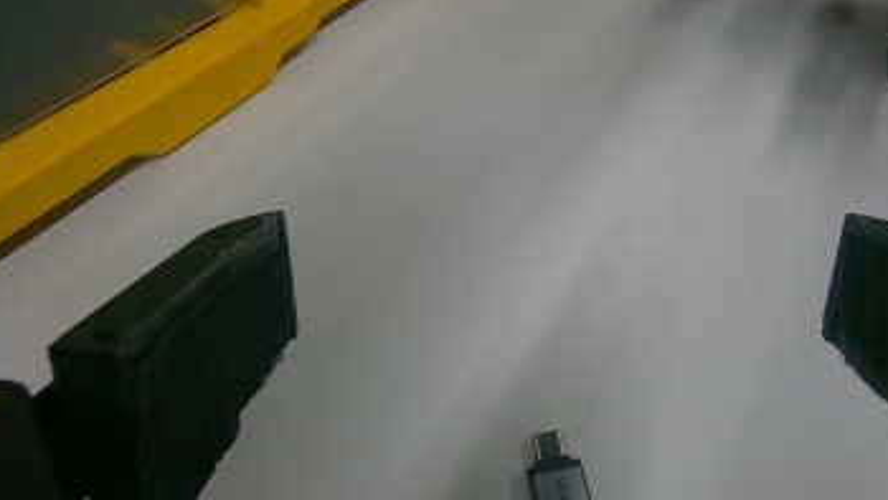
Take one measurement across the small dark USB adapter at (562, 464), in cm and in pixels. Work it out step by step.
True size ≈ 1.3 cm
Edges: (531, 464), (582, 464)
Size in pixels = 582 − 531 = 51 px
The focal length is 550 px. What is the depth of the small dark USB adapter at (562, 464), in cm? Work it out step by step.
Depth = focal length × true size ÷ size in pixels = 550 × 1.3 ÷ 51 = 14.0 cm
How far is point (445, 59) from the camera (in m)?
0.246
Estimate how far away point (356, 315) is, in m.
0.168
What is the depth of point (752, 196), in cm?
22.2
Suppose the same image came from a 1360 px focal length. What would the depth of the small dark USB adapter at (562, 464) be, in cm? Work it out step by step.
Depth = focal length × true size ÷ size in pixels = 1360 × 1.3 ÷ 51 = 34.7 cm
